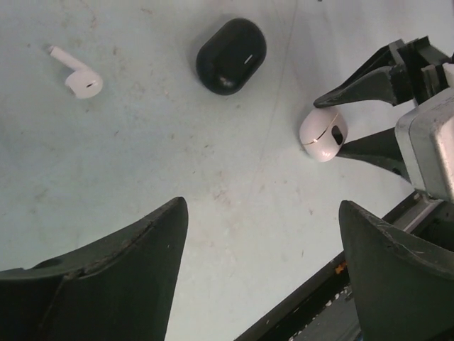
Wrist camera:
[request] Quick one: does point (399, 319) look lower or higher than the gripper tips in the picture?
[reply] lower
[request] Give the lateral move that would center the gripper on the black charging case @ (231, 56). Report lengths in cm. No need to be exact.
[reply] 2 cm left
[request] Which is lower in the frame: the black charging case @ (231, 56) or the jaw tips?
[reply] the jaw tips
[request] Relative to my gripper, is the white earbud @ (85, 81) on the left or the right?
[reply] left
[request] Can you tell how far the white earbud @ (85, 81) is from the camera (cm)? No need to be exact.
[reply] around 17 cm
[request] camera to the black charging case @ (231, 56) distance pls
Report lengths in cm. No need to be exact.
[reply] around 21 cm
